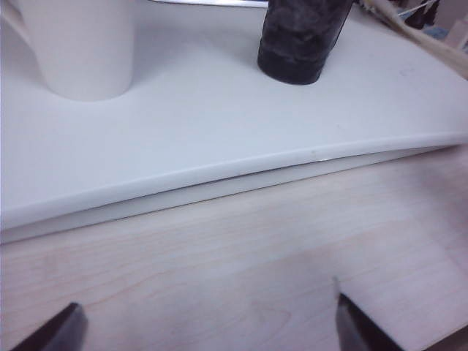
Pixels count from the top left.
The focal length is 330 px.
To be level with the black cup @ (x=301, y=28), the gripper must still advance 27.4 centimetres.
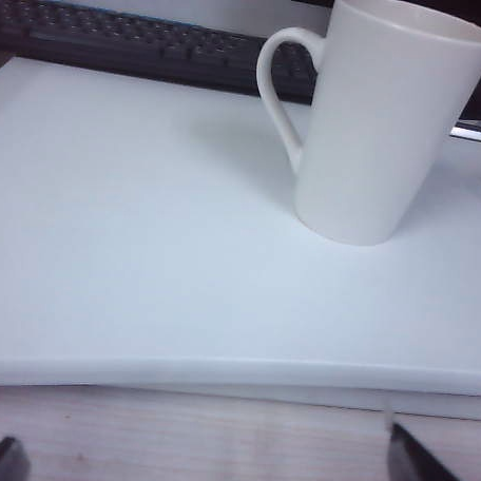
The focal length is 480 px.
To be level with the white cup @ (x=401, y=65), the gripper must still advance 17.5 centimetres.
